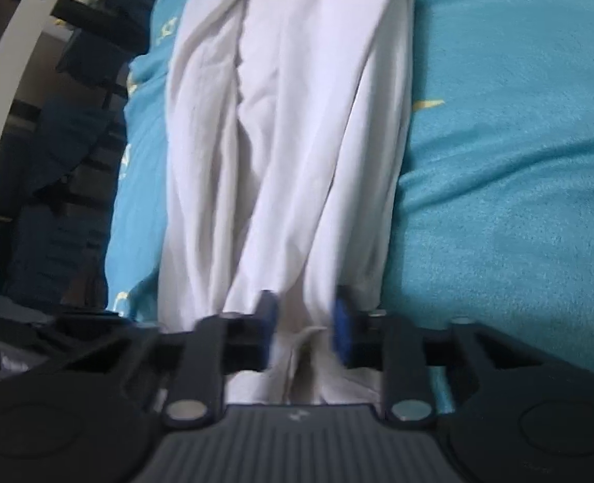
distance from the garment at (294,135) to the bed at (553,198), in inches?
5.0 in
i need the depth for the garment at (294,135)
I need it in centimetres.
19.2 cm
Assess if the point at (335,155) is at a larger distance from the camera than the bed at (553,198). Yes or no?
yes
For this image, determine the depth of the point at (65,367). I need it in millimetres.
66 mm
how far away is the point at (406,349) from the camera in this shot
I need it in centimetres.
8.1 cm
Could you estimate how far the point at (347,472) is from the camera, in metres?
0.046 m
